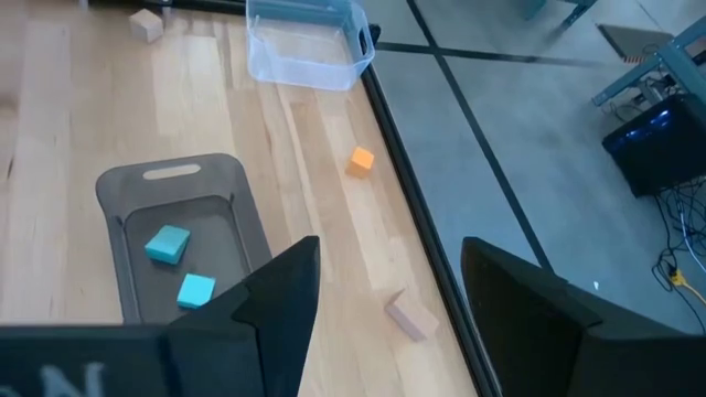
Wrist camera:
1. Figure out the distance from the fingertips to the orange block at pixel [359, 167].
16.9 in
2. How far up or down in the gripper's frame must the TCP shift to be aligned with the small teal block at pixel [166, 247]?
5.0 in down
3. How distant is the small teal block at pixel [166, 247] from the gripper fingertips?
13.4 in
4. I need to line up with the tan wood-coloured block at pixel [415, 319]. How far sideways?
2.7 in to the right
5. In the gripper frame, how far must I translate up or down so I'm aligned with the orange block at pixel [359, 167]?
3.6 in down
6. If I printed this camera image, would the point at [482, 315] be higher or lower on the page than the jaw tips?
lower
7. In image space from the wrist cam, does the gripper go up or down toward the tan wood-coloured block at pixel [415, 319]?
down
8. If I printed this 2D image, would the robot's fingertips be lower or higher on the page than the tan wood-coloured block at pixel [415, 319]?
higher
